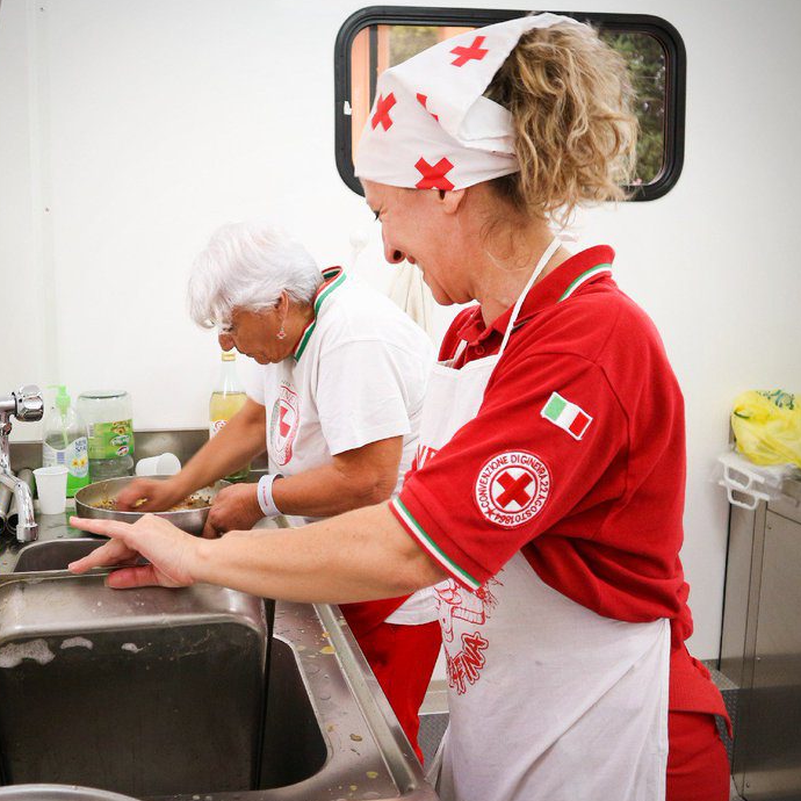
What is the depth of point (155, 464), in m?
2.604
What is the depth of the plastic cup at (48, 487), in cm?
230.7
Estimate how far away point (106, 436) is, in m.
2.756
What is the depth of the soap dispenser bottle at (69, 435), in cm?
264.5
